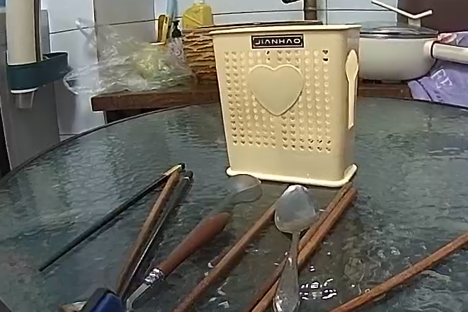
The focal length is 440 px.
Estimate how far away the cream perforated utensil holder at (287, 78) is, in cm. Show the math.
Physical span ≈ 13.6 cm
Edges: (220, 102), (355, 105)
Span in pixels = √((355 - 220)² + (105 - 102)²) = 135 px
Depth = focal length × physical span / span in pixels = 440 × 13.6 / 135 = 44.3 cm
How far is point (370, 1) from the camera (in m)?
1.325
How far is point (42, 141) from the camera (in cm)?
104.4
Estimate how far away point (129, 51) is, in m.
1.076
